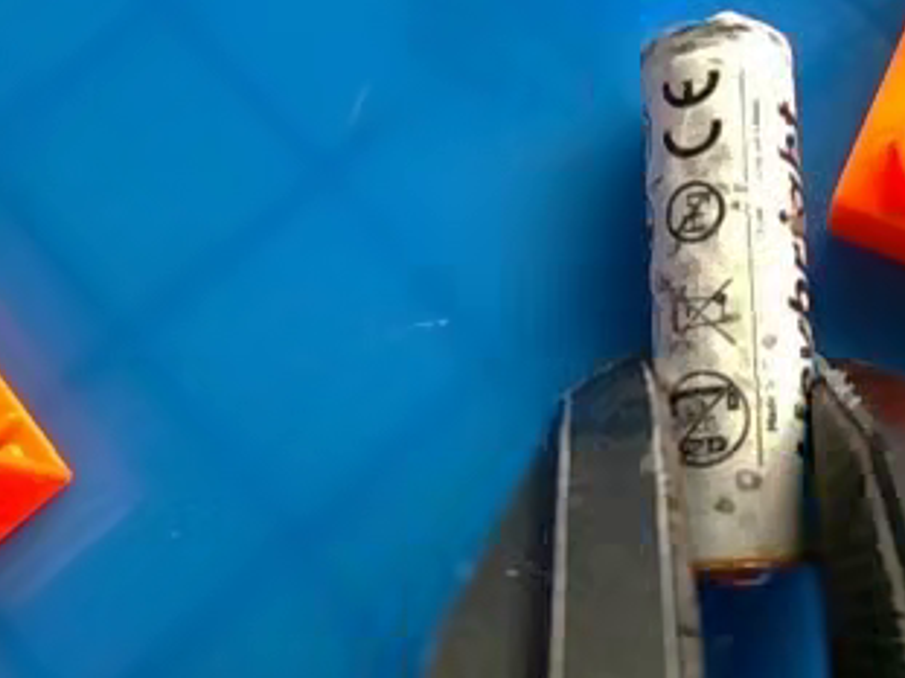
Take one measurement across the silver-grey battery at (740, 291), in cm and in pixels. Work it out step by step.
Real span ≈ 1.4 cm
Edges: (652, 298), (808, 287)
Span in the image = √((808 − 652)² + (298 − 287)²) = 156 px
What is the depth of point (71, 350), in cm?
11.5
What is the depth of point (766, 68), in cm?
10.1
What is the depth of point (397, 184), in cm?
11.8
